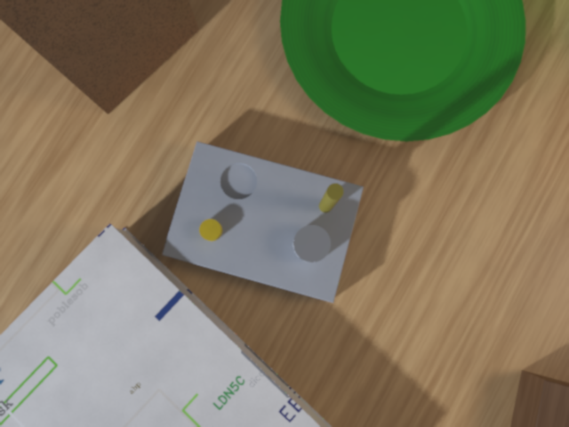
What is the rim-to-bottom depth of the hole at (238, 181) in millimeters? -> Roughly 3 mm
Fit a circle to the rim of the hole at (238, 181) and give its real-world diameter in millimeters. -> Roughly 27 mm
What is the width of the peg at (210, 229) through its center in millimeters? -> Roughly 15 mm
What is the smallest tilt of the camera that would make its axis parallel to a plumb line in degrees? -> Roughly 7 deg
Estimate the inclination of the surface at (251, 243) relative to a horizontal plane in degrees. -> Roughly 0 deg
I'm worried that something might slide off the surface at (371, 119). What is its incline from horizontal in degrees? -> Roughly 13 deg
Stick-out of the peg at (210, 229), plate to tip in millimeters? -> Roughly 9 mm
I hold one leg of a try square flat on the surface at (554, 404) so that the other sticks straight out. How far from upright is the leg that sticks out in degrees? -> Roughly 0 deg
